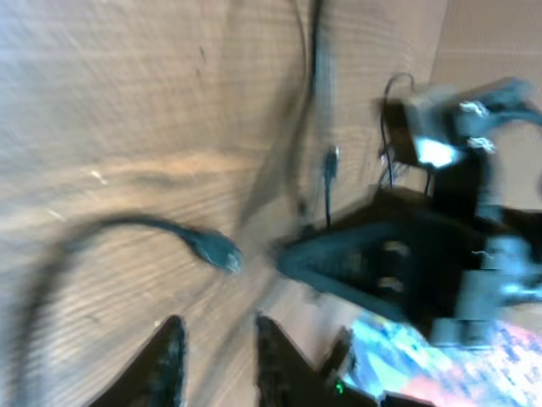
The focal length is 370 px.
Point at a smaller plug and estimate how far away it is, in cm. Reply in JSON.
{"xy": [215, 248], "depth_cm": 20.0}
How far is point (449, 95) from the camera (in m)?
0.189
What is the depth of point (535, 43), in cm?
72.3
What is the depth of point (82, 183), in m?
0.122
